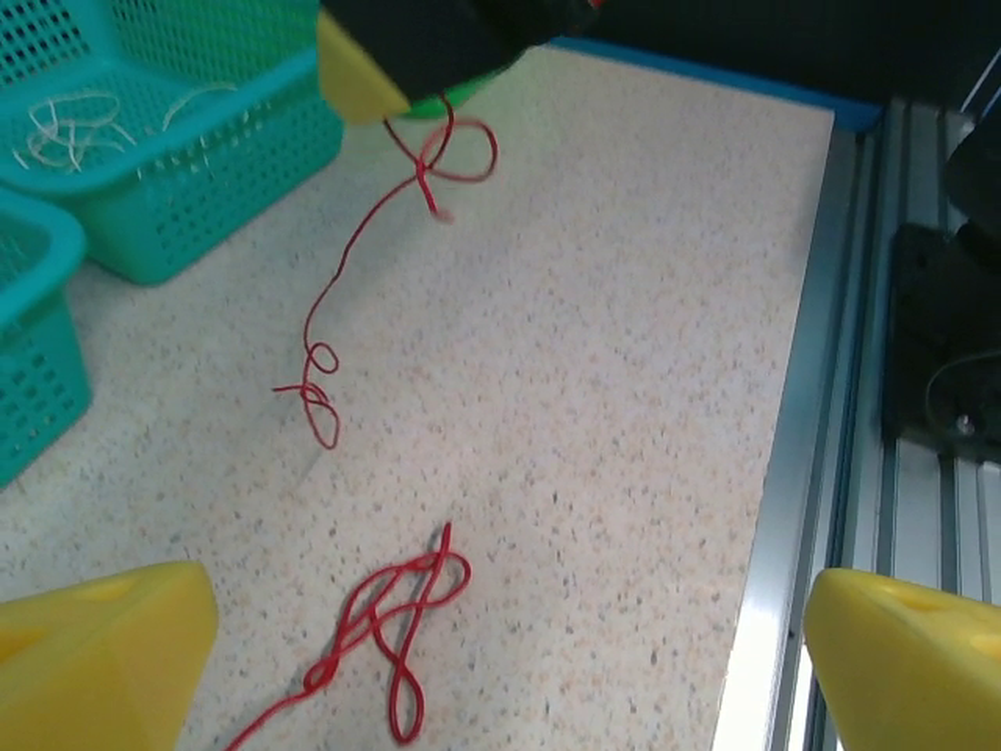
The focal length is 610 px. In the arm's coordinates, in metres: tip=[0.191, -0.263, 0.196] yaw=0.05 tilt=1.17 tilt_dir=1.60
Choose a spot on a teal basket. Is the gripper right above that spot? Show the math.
Teal basket: at (43, 376)
Where the gripper would land: below the picture
Offset right in the picture ≈ -0.215 m
Offset up in the picture ≈ 0.144 m
Picture right, in the arm's axes = (cos(yaw), sin(yaw)) = (cos(0.05), sin(0.05)) = (0.999, 0.050)
Picture up, in the arm's axes = (-sin(yaw), cos(yaw)) = (-0.050, 0.999)
Move = offset right × picture right + offset up × picture up = -0.215 × (0.999, 0.050) + 0.144 × (-0.050, 0.999) = (-0.222, 0.133) m
Target = tip + move = (0.191, -0.263) + (-0.222, 0.133) = (-0.031, -0.130) m
Length of the move = √((-0.222)² + 0.133²) = 0.259 m
Lined up (within 0.02 m)? 0.259 ≥ 0.02, so no
